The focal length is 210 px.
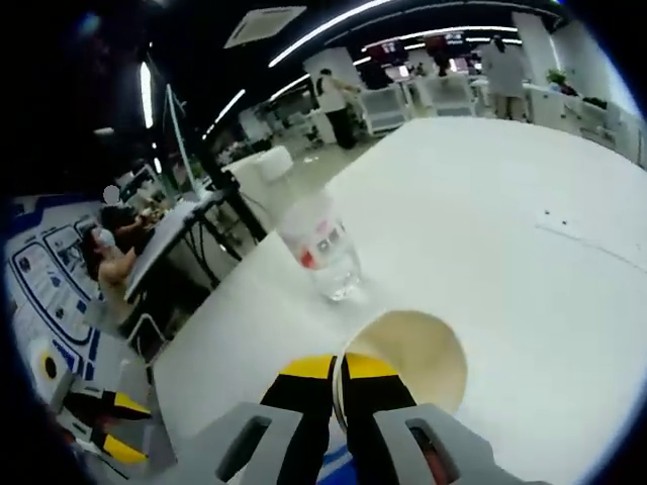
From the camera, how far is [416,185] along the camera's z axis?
14.37 inches

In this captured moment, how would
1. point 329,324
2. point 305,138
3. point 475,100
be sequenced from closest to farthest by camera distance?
point 329,324
point 475,100
point 305,138

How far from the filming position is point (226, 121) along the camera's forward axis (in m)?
3.807

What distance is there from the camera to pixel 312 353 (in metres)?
0.213

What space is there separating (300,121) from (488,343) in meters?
4.527

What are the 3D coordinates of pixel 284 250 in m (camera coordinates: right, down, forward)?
(-0.087, -0.004, 0.380)

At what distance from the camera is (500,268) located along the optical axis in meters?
0.187

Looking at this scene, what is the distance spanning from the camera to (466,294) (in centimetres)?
18.9

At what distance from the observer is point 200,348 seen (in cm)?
28.0

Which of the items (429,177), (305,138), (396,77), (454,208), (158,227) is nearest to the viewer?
(454,208)

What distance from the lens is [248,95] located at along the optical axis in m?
3.610

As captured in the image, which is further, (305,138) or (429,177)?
(305,138)

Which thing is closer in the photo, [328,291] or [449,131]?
[328,291]

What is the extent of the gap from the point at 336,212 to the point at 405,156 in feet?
1.274

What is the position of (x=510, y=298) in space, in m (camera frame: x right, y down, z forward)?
(0.180, 0.047, 0.160)

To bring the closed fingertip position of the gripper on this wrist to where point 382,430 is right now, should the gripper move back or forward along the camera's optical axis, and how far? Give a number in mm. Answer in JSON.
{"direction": "back", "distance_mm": 84}

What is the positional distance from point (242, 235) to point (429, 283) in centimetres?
230.4

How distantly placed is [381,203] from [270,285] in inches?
9.19

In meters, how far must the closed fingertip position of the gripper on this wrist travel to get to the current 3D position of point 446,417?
0.086

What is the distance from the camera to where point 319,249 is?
0.628 ft

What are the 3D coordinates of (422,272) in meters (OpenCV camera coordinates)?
(0.103, 0.023, 0.233)

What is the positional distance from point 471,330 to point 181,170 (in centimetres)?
53.0

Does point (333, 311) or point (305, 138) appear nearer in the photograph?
point (333, 311)

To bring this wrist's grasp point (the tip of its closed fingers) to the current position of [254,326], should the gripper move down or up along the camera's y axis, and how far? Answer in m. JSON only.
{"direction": "down", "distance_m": 0.049}

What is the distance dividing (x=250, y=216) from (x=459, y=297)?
0.541m

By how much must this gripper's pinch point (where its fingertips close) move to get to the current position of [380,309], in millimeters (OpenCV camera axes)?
(40, 7, 94)

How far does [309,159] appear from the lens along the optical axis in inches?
137.07
